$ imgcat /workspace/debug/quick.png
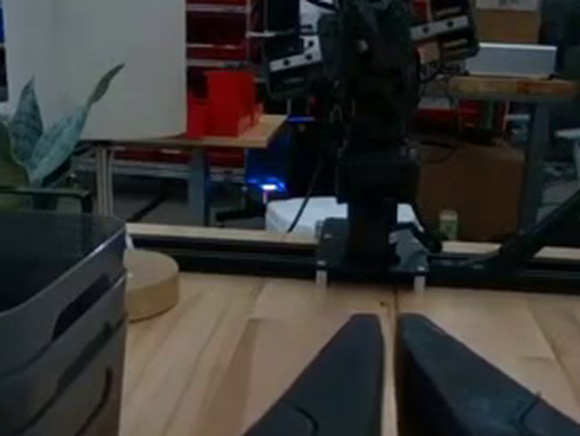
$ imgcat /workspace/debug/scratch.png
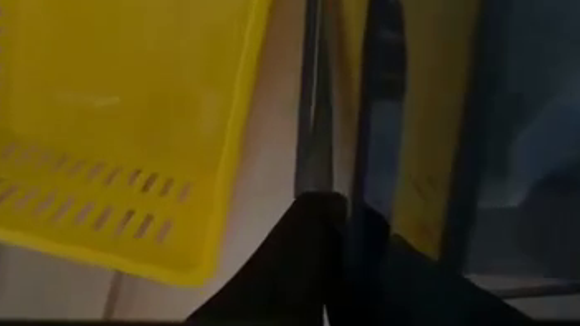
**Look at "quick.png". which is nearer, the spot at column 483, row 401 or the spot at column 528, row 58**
the spot at column 483, row 401

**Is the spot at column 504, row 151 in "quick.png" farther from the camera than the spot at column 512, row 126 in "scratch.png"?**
yes

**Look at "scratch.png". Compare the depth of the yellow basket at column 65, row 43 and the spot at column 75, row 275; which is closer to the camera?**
the yellow basket at column 65, row 43

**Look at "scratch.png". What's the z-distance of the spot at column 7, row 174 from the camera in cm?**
19.6cm

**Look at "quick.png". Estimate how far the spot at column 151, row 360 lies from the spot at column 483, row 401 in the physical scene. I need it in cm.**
52.9cm

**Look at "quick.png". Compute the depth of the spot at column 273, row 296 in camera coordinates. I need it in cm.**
72.7cm

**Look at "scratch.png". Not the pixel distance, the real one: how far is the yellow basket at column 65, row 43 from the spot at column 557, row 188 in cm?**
20.0cm

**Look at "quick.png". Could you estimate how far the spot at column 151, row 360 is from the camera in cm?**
57.6cm

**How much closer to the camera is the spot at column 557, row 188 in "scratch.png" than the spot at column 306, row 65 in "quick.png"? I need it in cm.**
40.3cm

